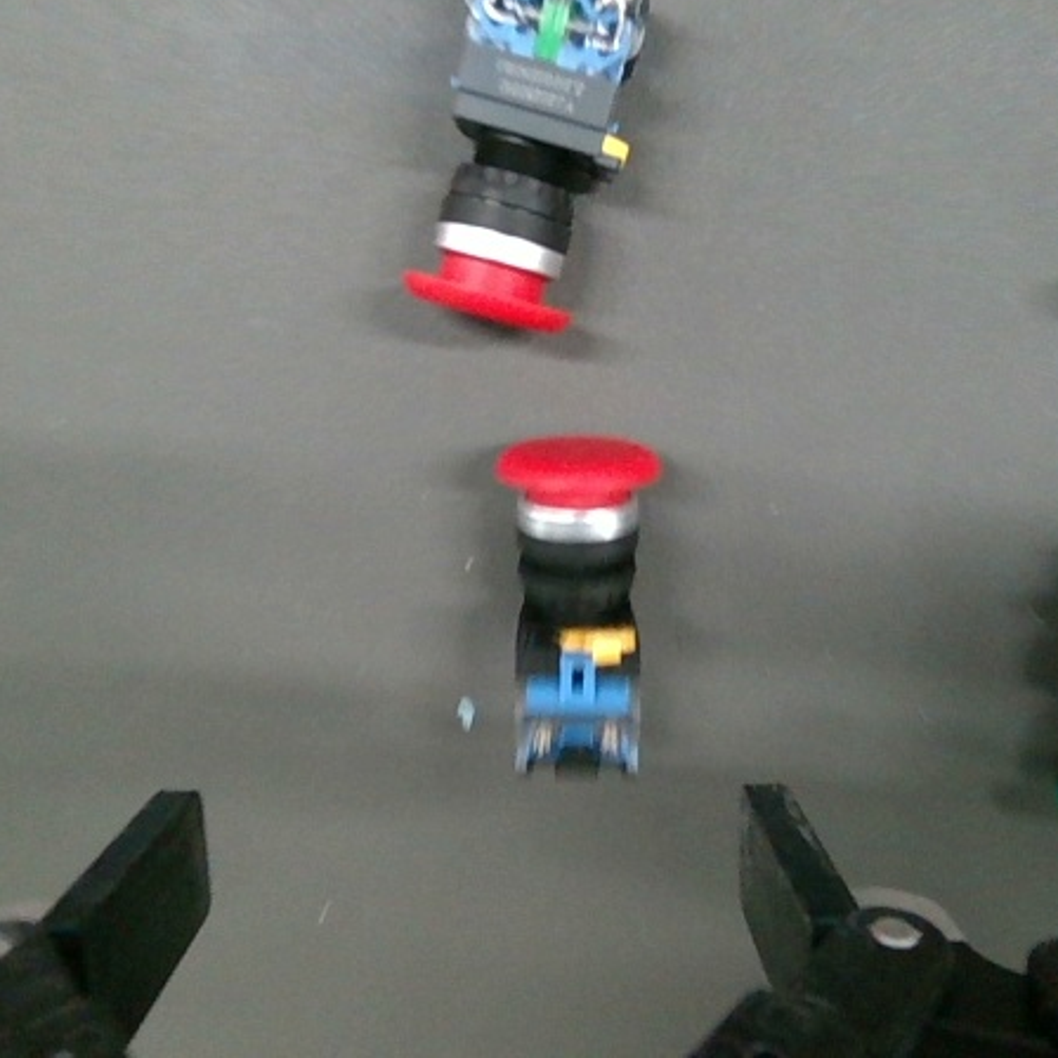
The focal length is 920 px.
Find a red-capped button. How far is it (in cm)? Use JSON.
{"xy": [582, 473], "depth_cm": 20.3}
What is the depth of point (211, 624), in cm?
25.0
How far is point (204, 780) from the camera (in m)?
0.262
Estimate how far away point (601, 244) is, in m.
0.220
